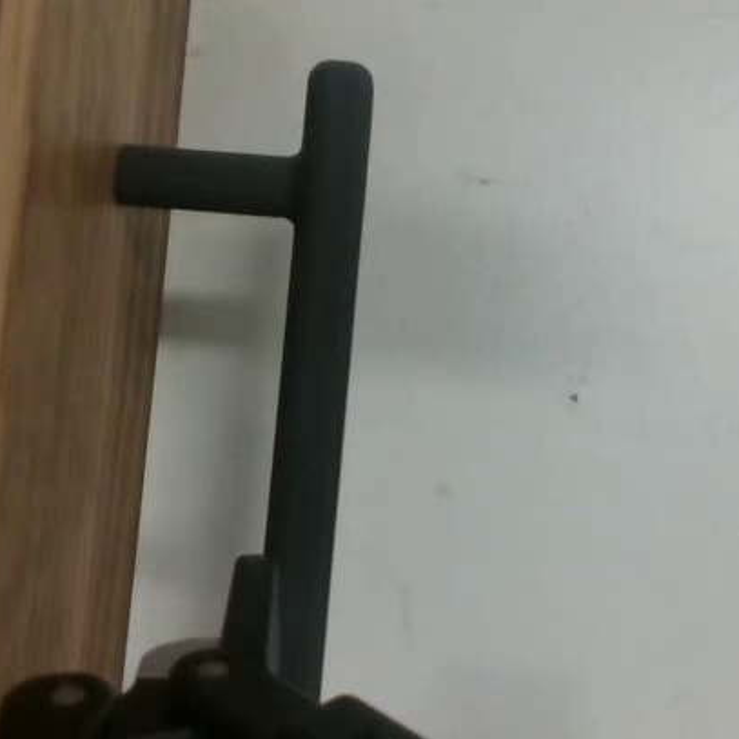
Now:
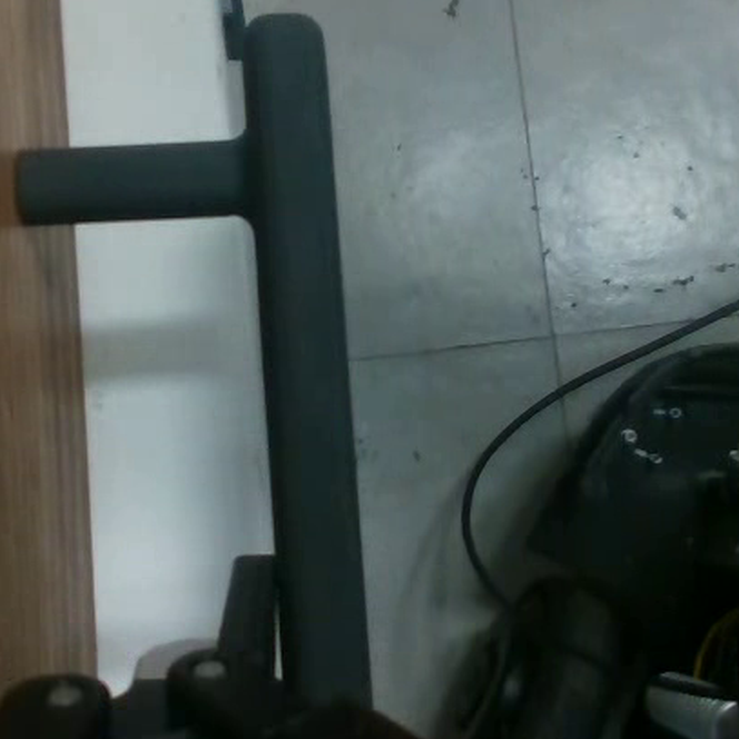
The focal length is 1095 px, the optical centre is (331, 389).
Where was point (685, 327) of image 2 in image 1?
out of view
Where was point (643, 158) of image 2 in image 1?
out of view
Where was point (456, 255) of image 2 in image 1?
out of view
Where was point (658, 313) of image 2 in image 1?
out of view
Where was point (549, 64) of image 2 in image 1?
out of view
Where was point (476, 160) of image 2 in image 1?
out of view
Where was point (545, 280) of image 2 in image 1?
out of view
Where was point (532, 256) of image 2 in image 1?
out of view
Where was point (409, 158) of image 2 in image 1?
out of view
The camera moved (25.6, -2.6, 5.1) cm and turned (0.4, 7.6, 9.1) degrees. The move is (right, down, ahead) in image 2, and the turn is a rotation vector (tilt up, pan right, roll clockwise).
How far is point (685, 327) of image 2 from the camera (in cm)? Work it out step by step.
Same point in image 1: out of view, so can't triangulate
Estimated depth ≈ 80.7 cm
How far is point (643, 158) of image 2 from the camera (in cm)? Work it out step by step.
Same point in image 1: out of view, so can't triangulate
Estimated depth ≈ 82.3 cm
